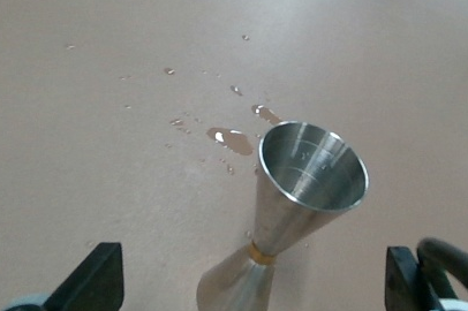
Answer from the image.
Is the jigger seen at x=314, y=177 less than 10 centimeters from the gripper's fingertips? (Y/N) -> Y
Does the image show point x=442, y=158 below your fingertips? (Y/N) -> N
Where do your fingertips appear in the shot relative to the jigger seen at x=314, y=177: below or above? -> below
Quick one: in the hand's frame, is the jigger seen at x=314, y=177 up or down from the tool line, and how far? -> up by 2.3 centimeters
